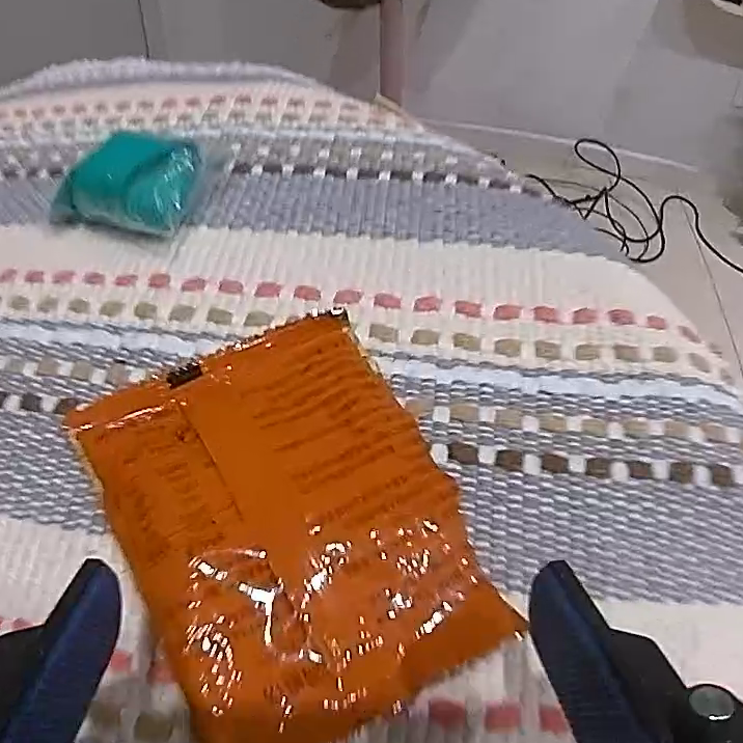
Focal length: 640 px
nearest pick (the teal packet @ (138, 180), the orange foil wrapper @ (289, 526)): orange foil wrapper
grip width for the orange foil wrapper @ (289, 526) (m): 0.077
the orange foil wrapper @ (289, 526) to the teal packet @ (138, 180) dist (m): 0.144
